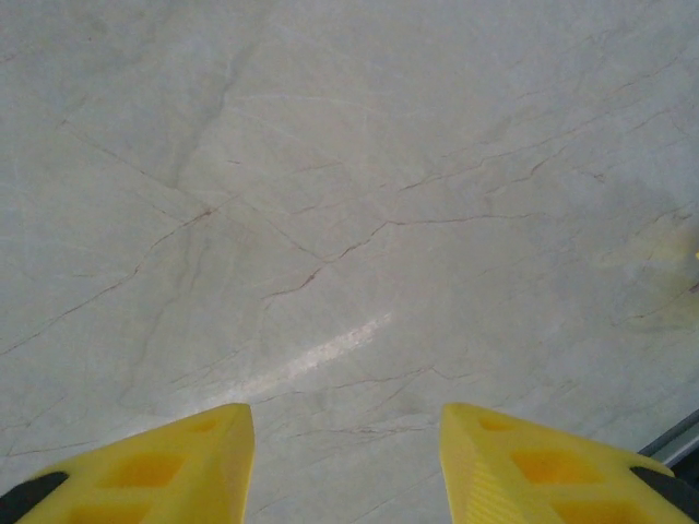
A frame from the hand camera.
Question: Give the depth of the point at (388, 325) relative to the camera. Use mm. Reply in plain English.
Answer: It's 219 mm away.

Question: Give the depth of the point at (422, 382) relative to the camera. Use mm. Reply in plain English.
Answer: It's 235 mm away.

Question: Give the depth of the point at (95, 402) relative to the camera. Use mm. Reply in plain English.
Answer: It's 174 mm away.

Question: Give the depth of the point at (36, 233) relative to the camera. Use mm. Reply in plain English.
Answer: It's 154 mm away.

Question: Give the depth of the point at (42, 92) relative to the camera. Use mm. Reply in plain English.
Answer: It's 146 mm away.

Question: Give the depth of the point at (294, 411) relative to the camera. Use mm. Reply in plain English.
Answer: It's 209 mm away.

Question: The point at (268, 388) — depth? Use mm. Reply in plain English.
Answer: About 201 mm.

